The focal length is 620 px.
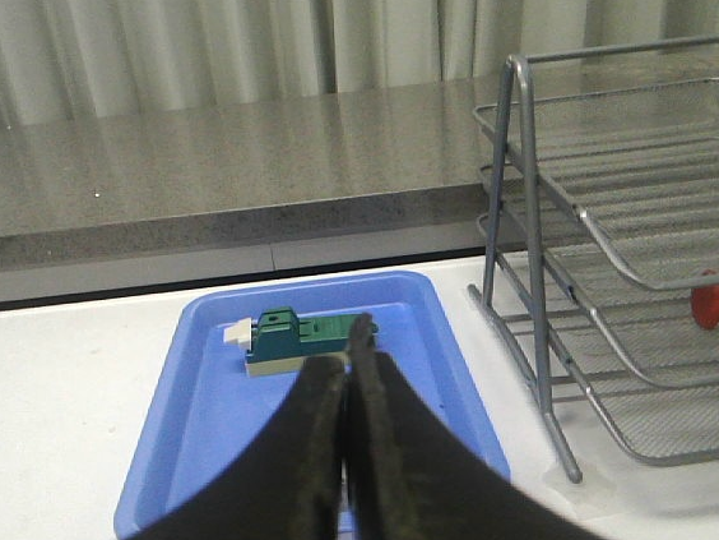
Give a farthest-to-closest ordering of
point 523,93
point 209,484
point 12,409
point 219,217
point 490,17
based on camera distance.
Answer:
point 490,17
point 219,217
point 12,409
point 523,93
point 209,484

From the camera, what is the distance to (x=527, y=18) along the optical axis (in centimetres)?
130.0

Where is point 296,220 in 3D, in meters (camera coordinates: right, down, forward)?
(-0.074, -0.058, 0.726)

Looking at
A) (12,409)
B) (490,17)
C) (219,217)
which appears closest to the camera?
(12,409)

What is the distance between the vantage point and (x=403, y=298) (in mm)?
673

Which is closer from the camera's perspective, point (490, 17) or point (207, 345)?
point (207, 345)

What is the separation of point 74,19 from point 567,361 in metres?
1.144

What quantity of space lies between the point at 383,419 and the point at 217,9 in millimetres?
1275

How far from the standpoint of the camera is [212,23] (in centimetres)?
123.4

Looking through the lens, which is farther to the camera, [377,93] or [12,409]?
[377,93]

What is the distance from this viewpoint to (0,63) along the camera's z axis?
1206mm

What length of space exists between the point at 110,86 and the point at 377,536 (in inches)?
53.41

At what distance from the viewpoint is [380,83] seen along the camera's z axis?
1.310 m

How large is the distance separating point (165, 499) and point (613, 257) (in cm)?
34.3

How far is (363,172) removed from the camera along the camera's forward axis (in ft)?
2.608

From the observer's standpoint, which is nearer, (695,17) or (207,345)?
(207,345)

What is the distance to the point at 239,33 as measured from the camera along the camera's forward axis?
120.8 centimetres

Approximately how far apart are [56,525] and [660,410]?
454 mm

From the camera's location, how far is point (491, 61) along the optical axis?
1.283m

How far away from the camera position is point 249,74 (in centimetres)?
125.0

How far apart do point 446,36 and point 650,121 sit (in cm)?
71.0

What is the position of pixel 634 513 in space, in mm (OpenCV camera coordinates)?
(179, 158, 421)

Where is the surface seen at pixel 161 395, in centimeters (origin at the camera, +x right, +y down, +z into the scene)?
(-16.5, 10.4, 52.2)
